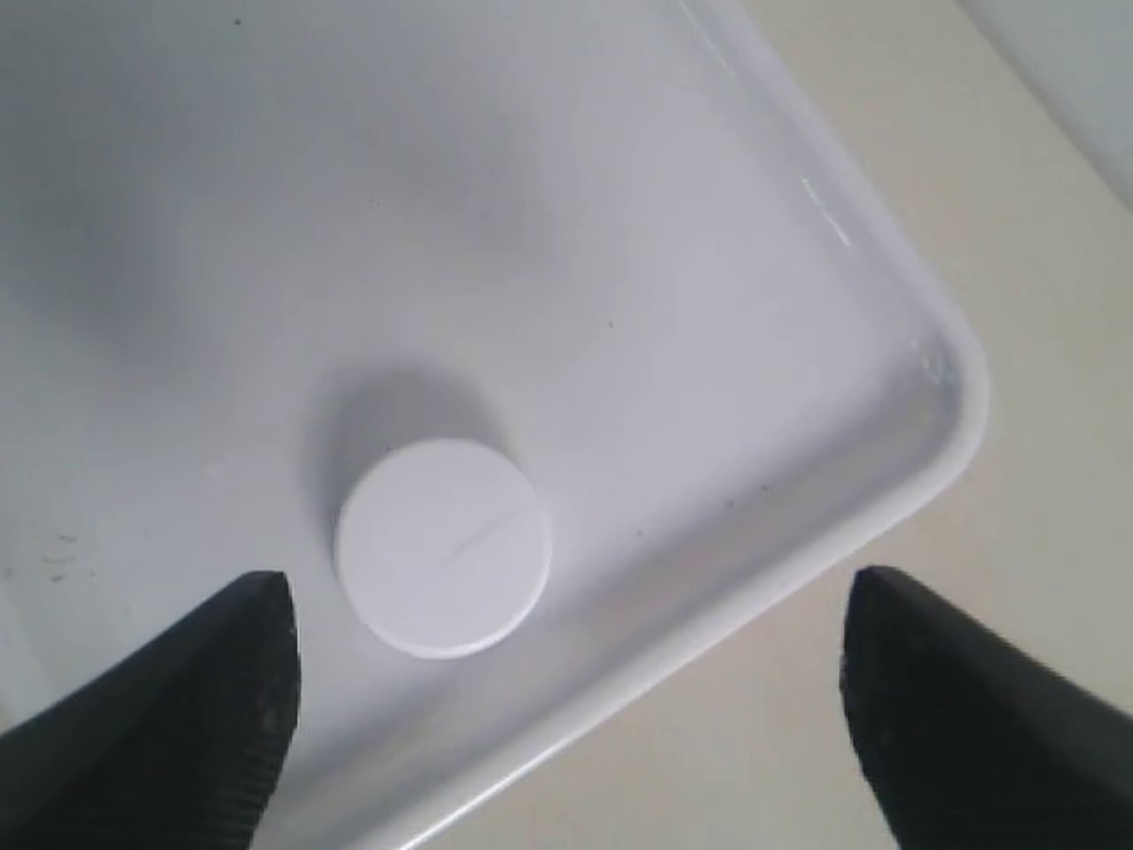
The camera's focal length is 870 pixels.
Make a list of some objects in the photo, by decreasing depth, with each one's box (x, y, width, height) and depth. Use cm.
1. white plastic tray: [0, 0, 986, 850]; 18.5 cm
2. white round lid: [336, 439, 216, 220]; 16.3 cm

